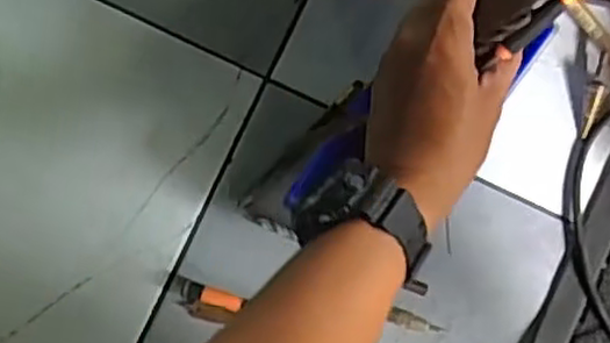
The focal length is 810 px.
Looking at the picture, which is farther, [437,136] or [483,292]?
[483,292]

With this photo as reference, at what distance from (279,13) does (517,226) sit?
257mm

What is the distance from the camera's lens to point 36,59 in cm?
69.7

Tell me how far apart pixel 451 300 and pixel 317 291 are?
29.4 cm

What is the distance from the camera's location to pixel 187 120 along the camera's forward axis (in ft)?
2.209

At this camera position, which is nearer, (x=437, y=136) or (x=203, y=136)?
(x=437, y=136)

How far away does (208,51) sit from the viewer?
0.671 meters

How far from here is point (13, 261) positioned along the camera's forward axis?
0.695 m

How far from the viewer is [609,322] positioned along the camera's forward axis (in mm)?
602

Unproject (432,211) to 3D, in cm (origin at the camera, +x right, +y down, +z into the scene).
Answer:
(6.9, 2.1, 43.4)

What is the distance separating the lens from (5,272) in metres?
0.695

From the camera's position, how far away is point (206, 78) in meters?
0.670

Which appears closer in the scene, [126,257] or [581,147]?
[581,147]

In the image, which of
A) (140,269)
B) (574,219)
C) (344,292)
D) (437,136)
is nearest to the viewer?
(344,292)

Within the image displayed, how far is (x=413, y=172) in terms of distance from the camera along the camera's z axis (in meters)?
0.432

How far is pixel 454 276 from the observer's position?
0.629m

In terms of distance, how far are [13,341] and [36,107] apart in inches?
7.59

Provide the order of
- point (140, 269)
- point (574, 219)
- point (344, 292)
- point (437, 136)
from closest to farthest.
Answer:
1. point (344, 292)
2. point (437, 136)
3. point (574, 219)
4. point (140, 269)

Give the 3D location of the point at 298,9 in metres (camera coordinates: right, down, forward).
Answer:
(-0.006, -0.132, 0.660)

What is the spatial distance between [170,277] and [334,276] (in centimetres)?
32.7

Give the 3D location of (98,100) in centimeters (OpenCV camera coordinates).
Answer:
(-17.2, -6.0, 68.7)

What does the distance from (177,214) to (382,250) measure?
311 millimetres

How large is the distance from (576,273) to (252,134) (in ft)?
0.912
